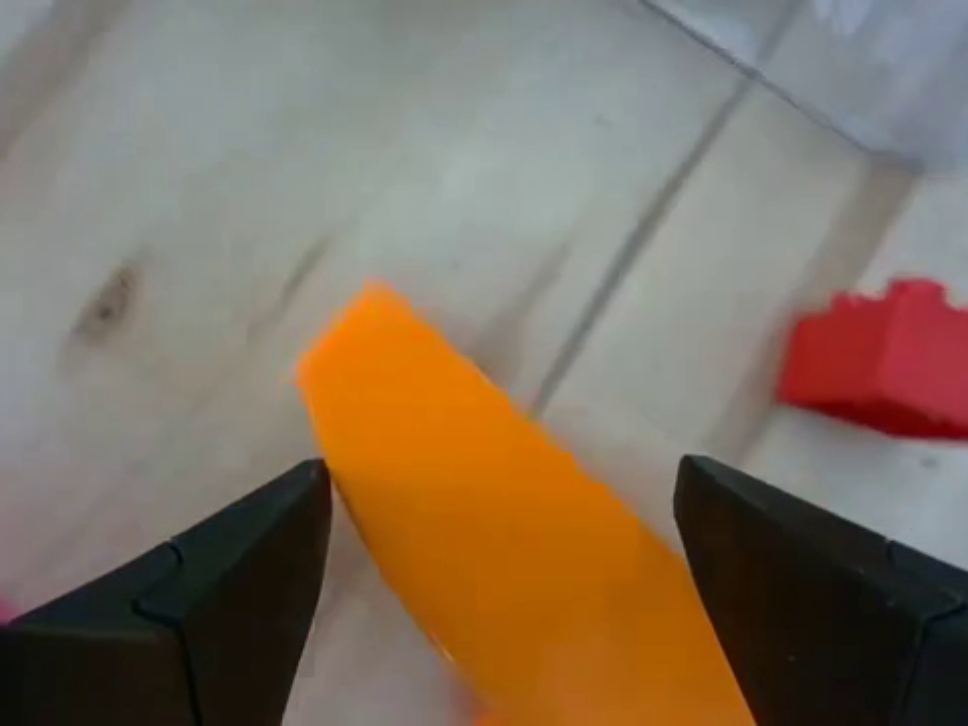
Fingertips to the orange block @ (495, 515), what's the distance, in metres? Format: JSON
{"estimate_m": 0.006}
